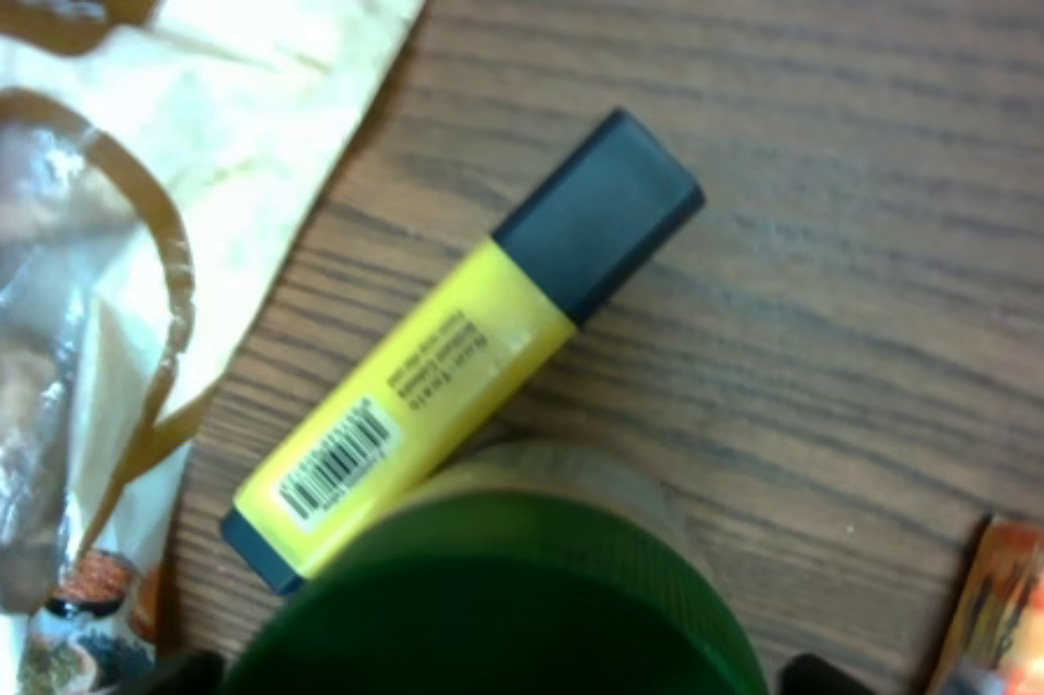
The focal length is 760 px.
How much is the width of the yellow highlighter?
24mm
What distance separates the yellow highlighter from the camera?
141mm
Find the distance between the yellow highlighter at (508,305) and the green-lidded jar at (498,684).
81mm
